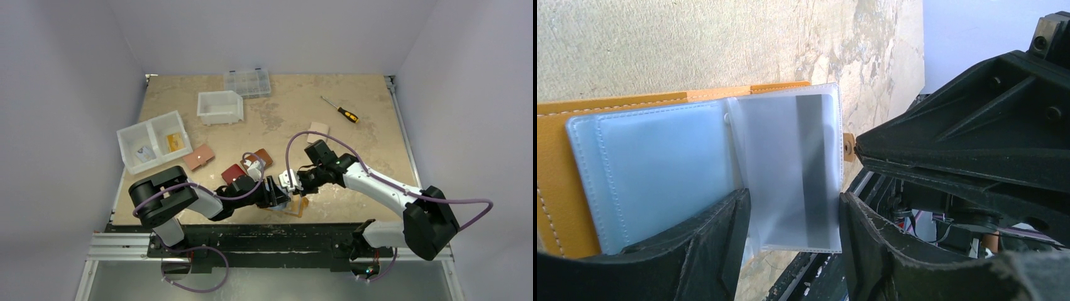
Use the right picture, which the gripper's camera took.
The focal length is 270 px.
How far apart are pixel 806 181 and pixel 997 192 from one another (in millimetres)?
84

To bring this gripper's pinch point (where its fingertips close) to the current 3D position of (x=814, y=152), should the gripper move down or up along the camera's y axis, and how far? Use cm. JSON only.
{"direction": "up", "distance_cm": 2.4}

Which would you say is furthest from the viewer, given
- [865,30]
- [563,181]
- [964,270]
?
[865,30]

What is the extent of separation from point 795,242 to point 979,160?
96mm

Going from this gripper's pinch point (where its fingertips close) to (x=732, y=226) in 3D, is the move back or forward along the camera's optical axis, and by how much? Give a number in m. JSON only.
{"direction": "back", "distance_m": 0.032}

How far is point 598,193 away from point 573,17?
2.36 inches

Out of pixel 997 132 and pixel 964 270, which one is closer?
pixel 964 270

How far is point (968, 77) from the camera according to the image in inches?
5.22

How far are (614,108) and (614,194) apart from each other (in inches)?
1.26

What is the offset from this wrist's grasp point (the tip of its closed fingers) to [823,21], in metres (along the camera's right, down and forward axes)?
(0.020, -0.130, 0.070)

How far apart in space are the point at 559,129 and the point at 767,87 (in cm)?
10.6

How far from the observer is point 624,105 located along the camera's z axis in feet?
0.337

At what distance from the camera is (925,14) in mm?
509

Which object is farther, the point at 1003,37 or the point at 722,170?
the point at 1003,37

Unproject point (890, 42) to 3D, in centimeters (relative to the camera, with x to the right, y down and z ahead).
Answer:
(11.1, -14.5, 35.8)

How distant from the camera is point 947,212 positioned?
13.69 inches

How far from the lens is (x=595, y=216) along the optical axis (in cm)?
9.1

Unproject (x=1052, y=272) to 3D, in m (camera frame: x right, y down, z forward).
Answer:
(0.029, 0.014, 0.031)

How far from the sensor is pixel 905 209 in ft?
1.297

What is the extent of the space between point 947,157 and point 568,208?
14.2 centimetres

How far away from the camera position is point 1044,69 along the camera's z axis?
0.115 meters

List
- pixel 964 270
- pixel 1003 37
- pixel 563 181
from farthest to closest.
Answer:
1. pixel 1003 37
2. pixel 563 181
3. pixel 964 270

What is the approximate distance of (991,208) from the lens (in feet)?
0.388

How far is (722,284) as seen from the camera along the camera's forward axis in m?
0.103

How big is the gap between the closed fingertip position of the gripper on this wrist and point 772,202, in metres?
0.012

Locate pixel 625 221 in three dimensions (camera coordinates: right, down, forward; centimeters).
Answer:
(-6.7, 2.6, 9.9)
